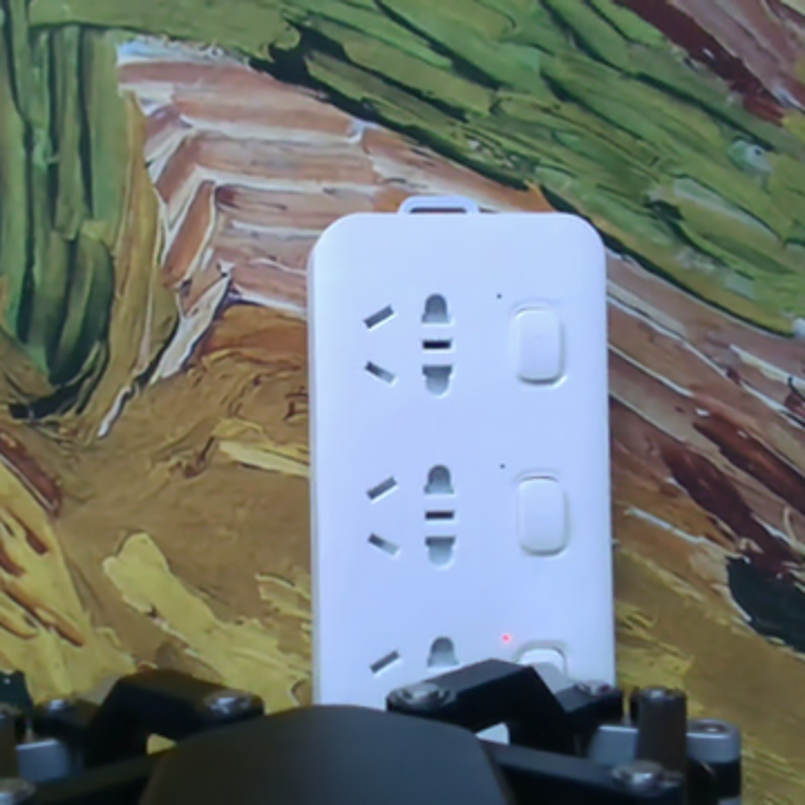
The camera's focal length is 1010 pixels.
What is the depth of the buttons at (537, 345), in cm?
24.6
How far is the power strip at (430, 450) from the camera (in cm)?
24.7
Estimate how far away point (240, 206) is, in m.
0.267
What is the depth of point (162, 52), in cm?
26.6
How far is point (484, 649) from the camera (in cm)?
24.4
